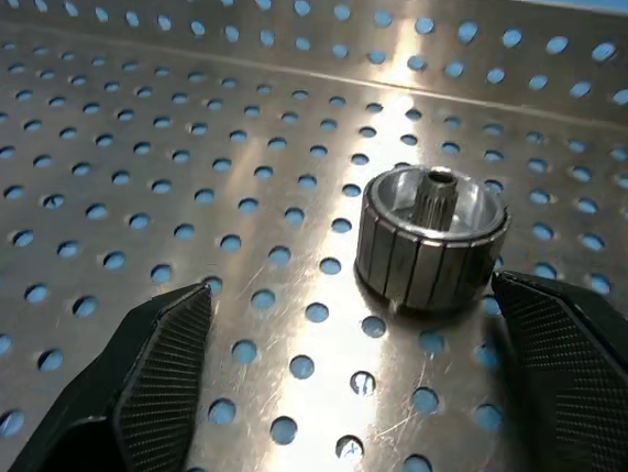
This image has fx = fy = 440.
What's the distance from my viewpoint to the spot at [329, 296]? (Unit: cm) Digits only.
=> 12.0
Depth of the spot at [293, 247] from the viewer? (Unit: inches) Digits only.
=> 5.1
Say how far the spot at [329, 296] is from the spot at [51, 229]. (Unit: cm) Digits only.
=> 8.9
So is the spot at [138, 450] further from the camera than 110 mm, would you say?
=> no
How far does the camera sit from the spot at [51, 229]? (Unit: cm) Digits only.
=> 13.3
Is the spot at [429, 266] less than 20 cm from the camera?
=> yes
